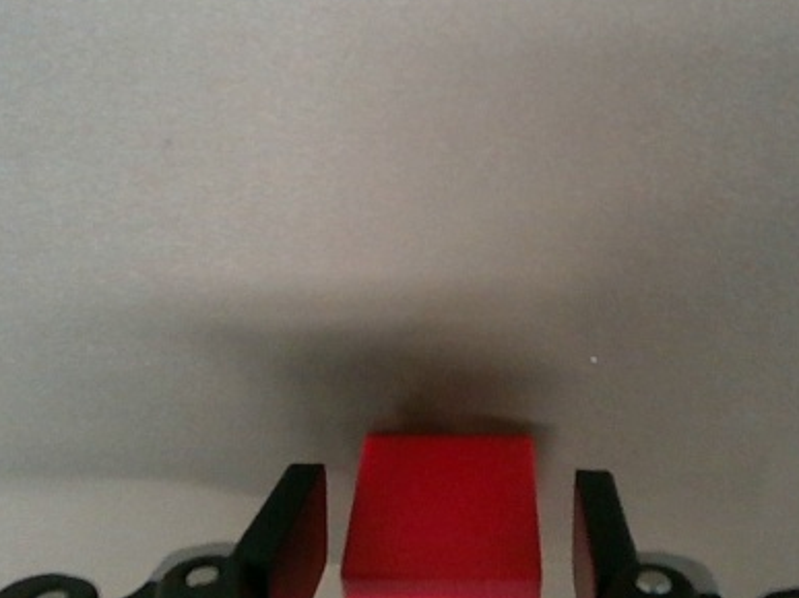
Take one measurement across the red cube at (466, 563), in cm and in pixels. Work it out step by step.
Actual span ≈ 3.3 cm
Edges: (343, 563), (539, 563)
Apparent span = 539 - 343 = 196 px
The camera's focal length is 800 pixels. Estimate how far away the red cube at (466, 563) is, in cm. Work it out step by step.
Distance = focal length * actual span / apparent span = 800 * 3.3 / 196 = 13.5 cm
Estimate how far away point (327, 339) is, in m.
0.150
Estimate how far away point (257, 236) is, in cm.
14.0
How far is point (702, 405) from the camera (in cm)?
15.7
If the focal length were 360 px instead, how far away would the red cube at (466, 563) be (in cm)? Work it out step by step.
Distance = focal length * actual span / apparent span = 360 * 3.3 / 196 = 6.1 cm
